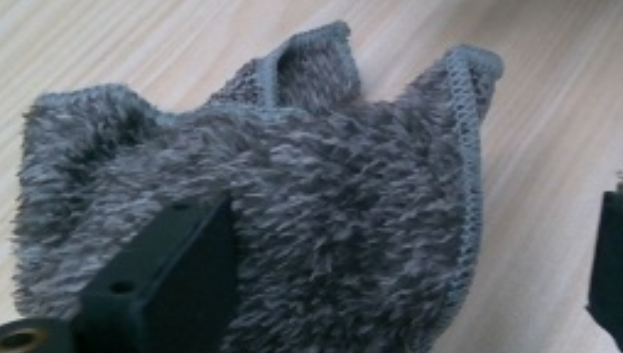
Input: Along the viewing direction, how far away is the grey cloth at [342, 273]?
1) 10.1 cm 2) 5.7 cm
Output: 1
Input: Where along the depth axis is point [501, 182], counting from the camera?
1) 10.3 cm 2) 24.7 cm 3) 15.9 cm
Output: 3
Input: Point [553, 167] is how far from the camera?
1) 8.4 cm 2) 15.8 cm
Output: 2
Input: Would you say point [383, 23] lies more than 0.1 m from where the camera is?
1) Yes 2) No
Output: 1
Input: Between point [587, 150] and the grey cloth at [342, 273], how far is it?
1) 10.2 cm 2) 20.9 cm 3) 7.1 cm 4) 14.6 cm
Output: 1
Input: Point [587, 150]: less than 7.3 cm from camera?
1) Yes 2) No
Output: 2
